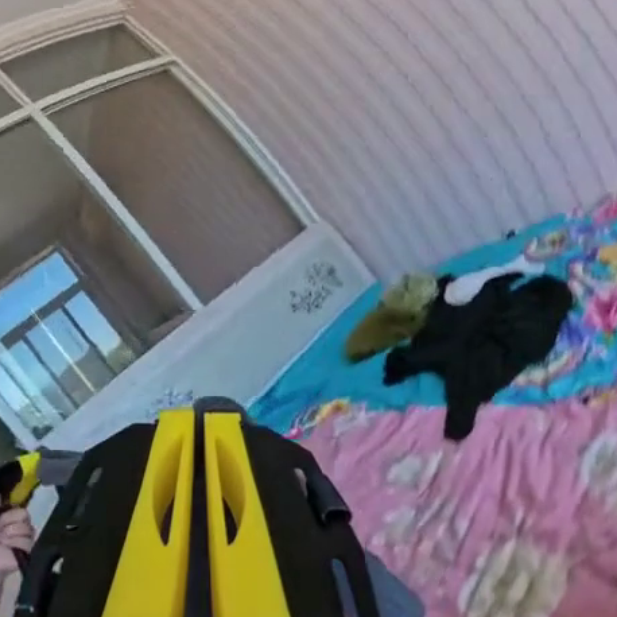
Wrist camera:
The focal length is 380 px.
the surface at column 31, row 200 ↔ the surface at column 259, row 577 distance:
2.08 m.
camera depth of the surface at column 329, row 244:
2.18 m.
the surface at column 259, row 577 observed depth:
0.06 m.
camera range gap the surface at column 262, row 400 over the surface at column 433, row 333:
0.41 m.
